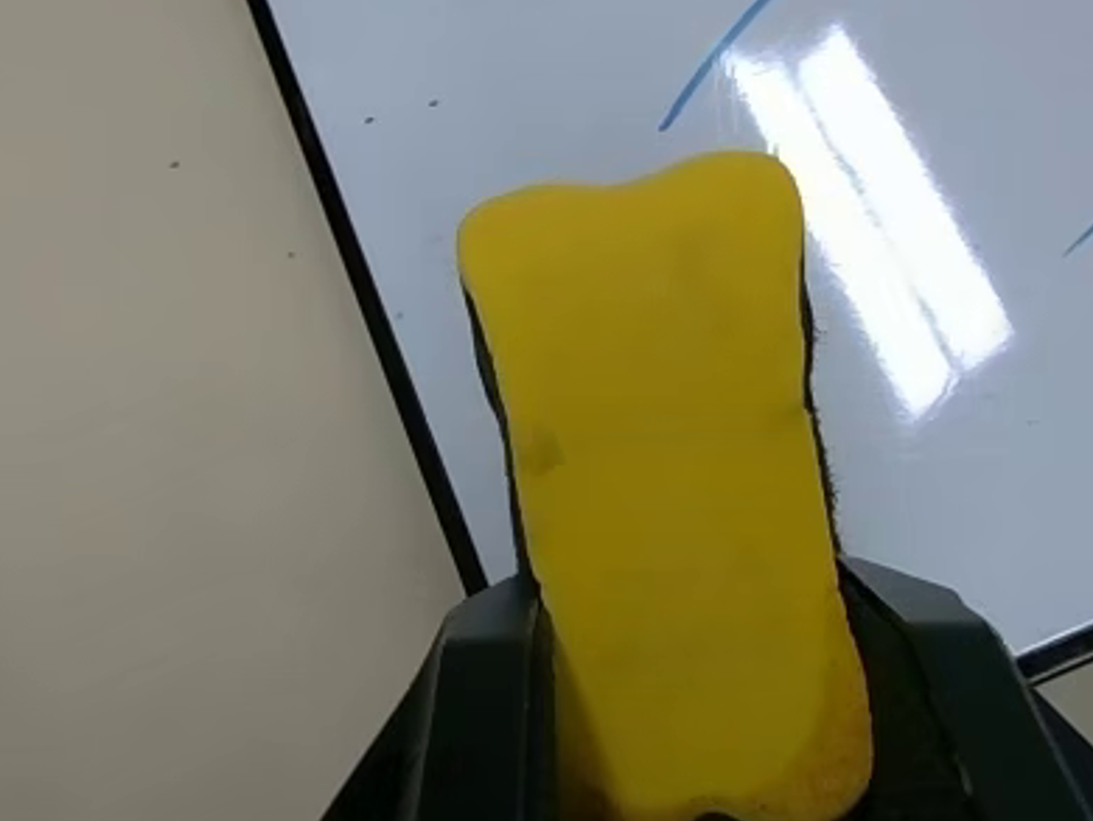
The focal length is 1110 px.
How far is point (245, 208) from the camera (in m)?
0.233
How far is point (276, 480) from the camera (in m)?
0.213
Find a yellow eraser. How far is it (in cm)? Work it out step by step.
Location: (640, 315)
Edge pixels: (526, 536), (824, 482)
Size in pixels = √((824 − 526)² + (536 − 482)²) = 303 px
Real size ≈ 2.5 cm
Distance = focal length × real size / size in pixels = 1110 × 2.5 / 303 = 9.2 cm
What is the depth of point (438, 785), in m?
0.069
